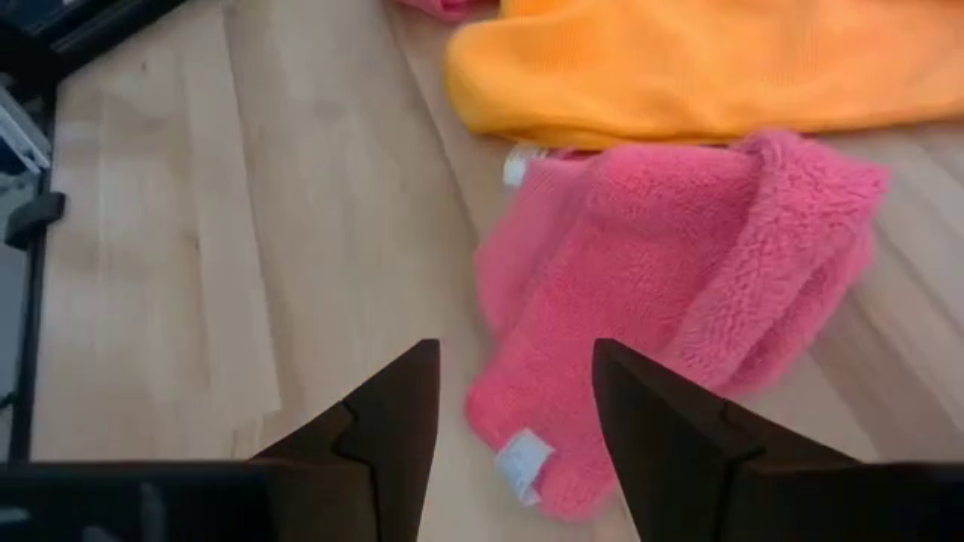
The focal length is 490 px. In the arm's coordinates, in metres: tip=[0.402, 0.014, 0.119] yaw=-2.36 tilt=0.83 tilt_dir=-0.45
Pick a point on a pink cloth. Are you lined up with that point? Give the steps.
Pink cloth: at (684, 250)
Spot straight below the gripper: (584, 412)
Gap right in the picture ≈ 0.045 m
Gap up in the picture ≈ 0.054 m
Picture right, in the arm's axes = (cos(yaw), sin(yaw)) = (cos(-2.36), sin(-2.36)) = (-0.710, -0.704)
Picture up, in the arm's axes = (-sin(yaw), cos(yaw)) = (0.704, -0.710)
Move = gap right * picture right + gap up * picture up = 0.045 * (-0.710, -0.704) + 0.054 * (0.704, -0.710) = (0.006, -0.070) m
Goal = tip + move = (0.402, 0.014) + (0.006, -0.070) = (0.408, -0.056) m
Length of the move = sqrt(0.006^2 + (-0.070)^2) = 0.070 m
Lined up (within 0.02 m)? 0.070 >= 0.02, so no
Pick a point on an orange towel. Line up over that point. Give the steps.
Orange towel: at (588, 74)
Spot straight below the gripper: (584, 412)
Gap right in the picture ≈ 0.016 m
Gap up in the picture ≈ 0.183 m
Picture right, in the arm's axes = (cos(yaw), sin(yaw)) = (cos(-2.36), sin(-2.36)) = (-0.710, -0.704)
Picture up, in the arm's axes = (-sin(yaw), cos(yaw)) = (0.704, -0.710)
Move = gap right * picture right + gap up * picture up = 0.016 * (-0.710, -0.704) + 0.183 * (0.704, -0.710) = (0.117, -0.141) m
Goal = tip + move = (0.402, 0.014) + (0.117, -0.141) = (0.519, -0.127) m
Length of the move = sqrt(0.117^2 + (-0.141)^2) = 0.183 m
Already lined up (within 0.02 m)? 0.183 >= 0.02, so no
